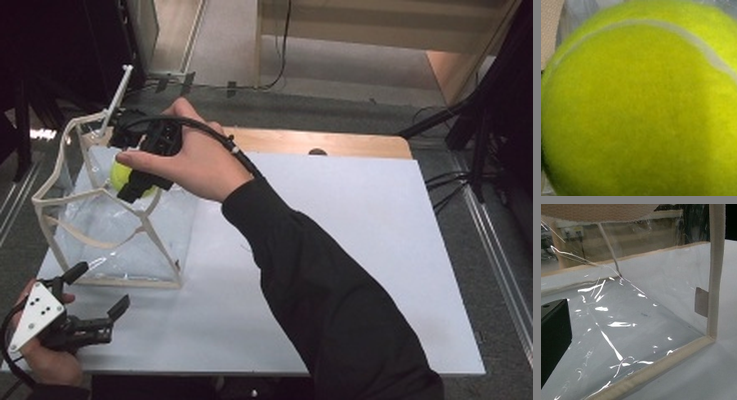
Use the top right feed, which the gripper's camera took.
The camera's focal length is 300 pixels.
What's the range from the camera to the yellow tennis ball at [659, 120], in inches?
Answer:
2.7 in
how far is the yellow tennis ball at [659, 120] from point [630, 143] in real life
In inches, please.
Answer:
0.3 in
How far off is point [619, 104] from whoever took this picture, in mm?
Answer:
68 mm
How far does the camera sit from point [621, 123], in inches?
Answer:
2.7 in
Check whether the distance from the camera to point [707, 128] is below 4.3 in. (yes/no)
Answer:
Yes
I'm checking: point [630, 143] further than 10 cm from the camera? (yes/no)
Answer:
No
